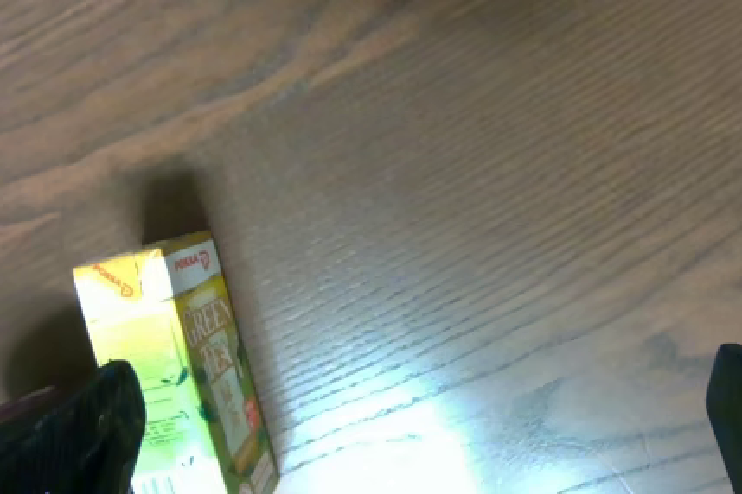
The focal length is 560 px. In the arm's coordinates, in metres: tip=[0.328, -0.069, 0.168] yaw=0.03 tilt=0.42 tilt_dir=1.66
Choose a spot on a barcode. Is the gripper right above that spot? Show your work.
Barcode: at (159, 482)
Spot straight below the gripper: (424, 266)
Error right in the image: about -0.107 m
Error up in the image: about -0.082 m
Image right, in the arm's axes = (cos(yaw), sin(yaw)) = (cos(0.03), sin(0.03)) = (1.000, 0.030)
Image up, in the arm's axes = (-sin(yaw), cos(yaw)) = (-0.030, 1.000)
Move = error right * image right + error up * image up = -0.107 * (1.000, 0.030) + (-0.082) * (-0.030, 1.000) = (-0.105, -0.085) m
New position = tip + move = (0.328, -0.069) + (-0.105, -0.085) = (0.223, -0.154) m
Distance to move = sqrt((-0.105)^2 + (-0.085)^2) = 0.135 m
Lined up (within 0.02 m)? 0.135 >= 0.02, so no
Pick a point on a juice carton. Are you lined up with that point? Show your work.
Juice carton: at (154, 297)
Spot straight below the gripper: (424, 266)
Error right in the image: about -0.106 m
Error up in the image: about -0.006 m
Image right, in the arm's axes = (cos(yaw), sin(yaw)) = (cos(0.03), sin(0.03)) = (1.000, 0.030)
Image up, in the arm's axes = (-sin(yaw), cos(yaw)) = (-0.030, 1.000)
Move = error right * image right + error up * image up = -0.106 * (1.000, 0.030) + (-0.006) * (-0.030, 1.000) = (-0.106, -0.009) m
New position = tip + move = (0.328, -0.069) + (-0.106, -0.009) = (0.222, -0.078) m
Distance to move = sqrt((-0.106)^2 + (-0.009)^2) = 0.106 m
Lined up (within 0.02 m)? 0.106 >= 0.02, so no
